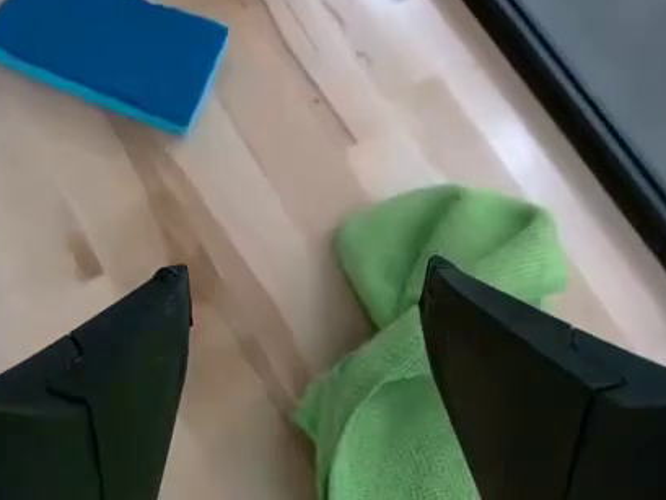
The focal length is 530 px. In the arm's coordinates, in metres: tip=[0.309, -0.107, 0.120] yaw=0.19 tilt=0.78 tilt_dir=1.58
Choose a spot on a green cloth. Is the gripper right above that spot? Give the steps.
Green cloth: at (391, 386)
Spot straight below the gripper: (233, 362)
Offset right in the picture ≈ 0.055 m
Offset up in the picture ≈ -0.012 m
Picture right, in the arm's axes = (cos(yaw), sin(yaw)) = (cos(0.19), sin(0.19)) = (0.982, 0.189)
Picture up, in the arm's axes = (-sin(yaw), cos(yaw)) = (-0.189, 0.982)
Move = offset right × picture right + offset up × picture up = 0.055 × (0.982, 0.189) + (-0.012) × (-0.189, 0.982) = (0.056, -0.001) m
New position = tip + move = (0.309, -0.107) + (0.056, -0.001) = (0.365, -0.108) m
Length of the move = √(0.056² + (-0.001)²) = 0.056 m
Lined up (within 0.02 m)? 0.056 ≥ 0.02, so no
